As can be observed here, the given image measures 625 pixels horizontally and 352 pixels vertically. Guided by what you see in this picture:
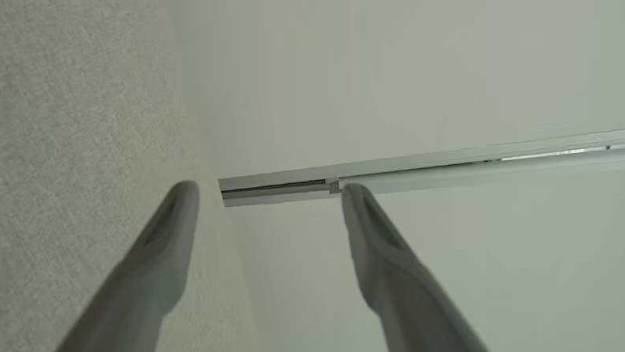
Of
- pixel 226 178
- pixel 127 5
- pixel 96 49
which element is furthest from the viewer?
pixel 226 178

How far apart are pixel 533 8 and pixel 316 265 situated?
62.5cm

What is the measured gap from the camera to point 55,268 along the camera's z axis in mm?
176

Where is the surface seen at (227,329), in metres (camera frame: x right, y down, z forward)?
(-0.080, 0.145, 0.366)

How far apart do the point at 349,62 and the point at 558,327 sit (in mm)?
766

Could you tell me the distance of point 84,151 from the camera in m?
0.207

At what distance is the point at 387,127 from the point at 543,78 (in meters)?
0.276

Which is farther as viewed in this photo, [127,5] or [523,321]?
[523,321]

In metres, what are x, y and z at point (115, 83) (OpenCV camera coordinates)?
(-0.130, -0.061, 0.246)

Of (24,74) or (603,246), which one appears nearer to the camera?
(24,74)

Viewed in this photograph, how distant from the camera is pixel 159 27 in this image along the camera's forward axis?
333 millimetres

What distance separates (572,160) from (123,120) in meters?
0.793

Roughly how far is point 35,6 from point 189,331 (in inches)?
9.30

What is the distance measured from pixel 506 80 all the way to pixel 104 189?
0.685m

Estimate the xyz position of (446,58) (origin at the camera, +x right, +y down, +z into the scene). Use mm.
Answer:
(229, -202, 676)

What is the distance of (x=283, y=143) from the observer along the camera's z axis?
0.742m

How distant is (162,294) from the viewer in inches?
3.07

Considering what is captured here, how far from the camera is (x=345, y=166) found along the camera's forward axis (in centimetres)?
76.5

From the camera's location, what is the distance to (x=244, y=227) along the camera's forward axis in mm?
827

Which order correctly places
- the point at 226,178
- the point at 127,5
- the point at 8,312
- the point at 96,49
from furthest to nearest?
the point at 226,178, the point at 127,5, the point at 96,49, the point at 8,312

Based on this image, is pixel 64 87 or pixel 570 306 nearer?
pixel 64 87

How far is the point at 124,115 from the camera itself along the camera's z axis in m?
0.251

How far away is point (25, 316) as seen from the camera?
0.157m
